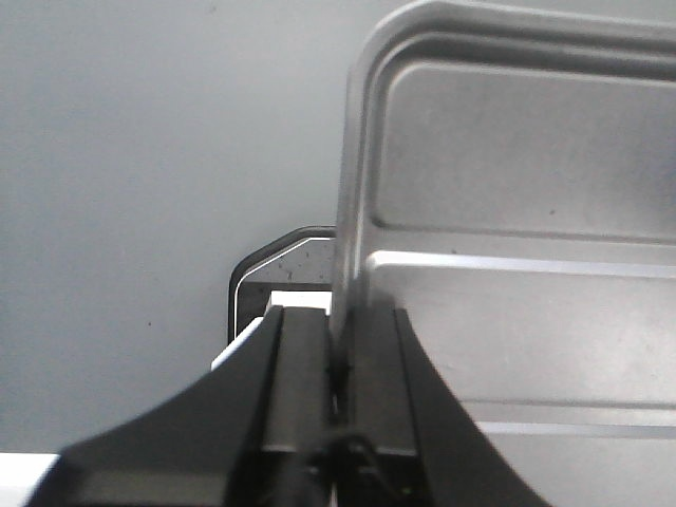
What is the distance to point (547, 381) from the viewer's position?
0.153m

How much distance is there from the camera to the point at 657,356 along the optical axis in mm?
160

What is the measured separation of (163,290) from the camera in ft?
3.030

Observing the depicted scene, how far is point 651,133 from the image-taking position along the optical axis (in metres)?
0.139

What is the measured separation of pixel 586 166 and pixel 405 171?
0.049 m

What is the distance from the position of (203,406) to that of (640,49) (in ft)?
0.421

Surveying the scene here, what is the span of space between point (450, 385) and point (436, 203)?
0.189 feet

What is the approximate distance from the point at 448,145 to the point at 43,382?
122.8 cm

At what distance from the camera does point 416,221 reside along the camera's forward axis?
0.140 metres

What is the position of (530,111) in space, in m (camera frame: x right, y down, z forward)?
(0.052, -0.030, 0.133)

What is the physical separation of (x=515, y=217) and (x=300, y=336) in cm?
7.0

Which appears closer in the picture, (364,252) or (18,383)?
(364,252)

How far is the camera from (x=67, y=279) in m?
0.911

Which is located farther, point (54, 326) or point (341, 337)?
point (54, 326)

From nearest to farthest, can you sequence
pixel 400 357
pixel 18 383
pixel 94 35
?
pixel 400 357 < pixel 94 35 < pixel 18 383

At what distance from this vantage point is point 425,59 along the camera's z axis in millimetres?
127

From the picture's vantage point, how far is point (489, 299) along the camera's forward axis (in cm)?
14.7

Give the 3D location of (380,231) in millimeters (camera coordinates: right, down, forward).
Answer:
(15, 1, 139)

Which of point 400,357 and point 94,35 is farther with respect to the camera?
point 94,35

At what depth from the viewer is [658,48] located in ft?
0.417

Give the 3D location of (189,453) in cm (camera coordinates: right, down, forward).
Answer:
(-1.7, 2.9, 6.7)

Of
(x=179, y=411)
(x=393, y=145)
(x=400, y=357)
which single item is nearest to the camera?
(x=179, y=411)
